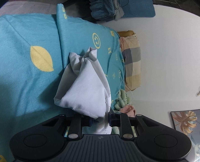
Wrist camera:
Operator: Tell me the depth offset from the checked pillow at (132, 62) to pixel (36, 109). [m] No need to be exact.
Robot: Around -0.89 meters, I think.
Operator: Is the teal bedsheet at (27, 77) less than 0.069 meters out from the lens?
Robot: Nope.
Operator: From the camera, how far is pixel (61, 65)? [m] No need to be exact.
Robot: About 0.19 meters from the camera.
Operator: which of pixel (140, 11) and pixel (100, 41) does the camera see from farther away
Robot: Pixel (140, 11), I'd say.
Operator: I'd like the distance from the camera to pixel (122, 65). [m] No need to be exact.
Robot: About 0.94 meters from the camera.
